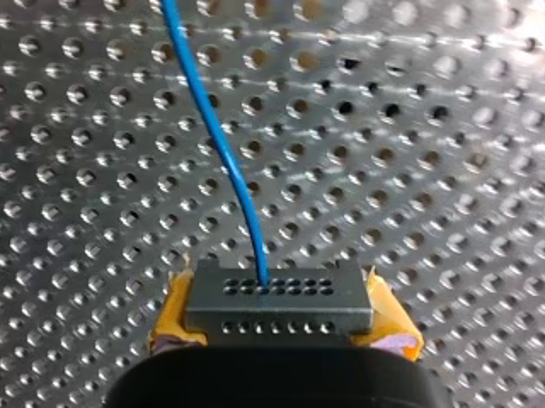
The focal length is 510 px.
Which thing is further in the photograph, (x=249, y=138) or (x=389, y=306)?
(x=249, y=138)

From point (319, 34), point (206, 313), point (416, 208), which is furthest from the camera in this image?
point (416, 208)

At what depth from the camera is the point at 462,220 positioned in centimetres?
23.9

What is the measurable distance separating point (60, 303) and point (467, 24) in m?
0.241

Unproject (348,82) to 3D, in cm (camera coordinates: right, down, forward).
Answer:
(3.2, -5.2, 22.1)

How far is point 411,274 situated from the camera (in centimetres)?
25.4

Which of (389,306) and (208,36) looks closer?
(389,306)

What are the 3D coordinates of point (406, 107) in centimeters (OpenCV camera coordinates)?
(5.8, -4.1, 22.3)

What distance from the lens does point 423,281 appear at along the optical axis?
0.253 meters

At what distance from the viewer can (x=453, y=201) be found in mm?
236

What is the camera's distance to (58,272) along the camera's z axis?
272 millimetres

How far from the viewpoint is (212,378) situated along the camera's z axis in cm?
7.6

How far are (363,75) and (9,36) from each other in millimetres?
155

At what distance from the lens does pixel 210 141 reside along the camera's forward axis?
0.239m

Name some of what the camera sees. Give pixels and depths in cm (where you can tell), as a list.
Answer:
- blue cable [227,148]
- connector [280,298]: 11.5 cm

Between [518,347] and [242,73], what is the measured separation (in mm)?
196

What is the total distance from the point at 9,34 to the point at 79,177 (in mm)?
69

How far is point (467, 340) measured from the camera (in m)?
0.263
